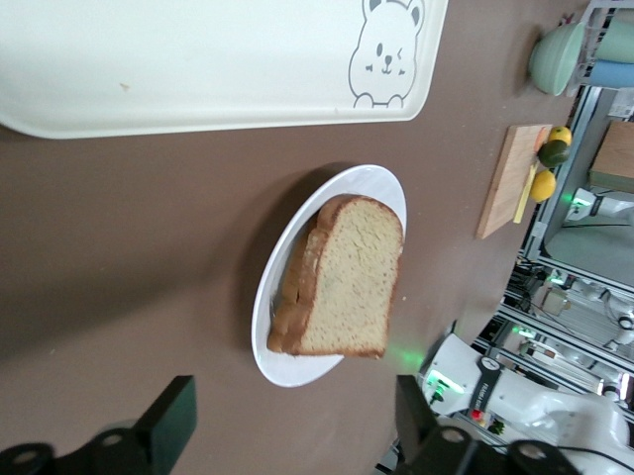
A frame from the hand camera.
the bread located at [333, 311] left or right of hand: right
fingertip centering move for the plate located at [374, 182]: 6cm right, 10cm up
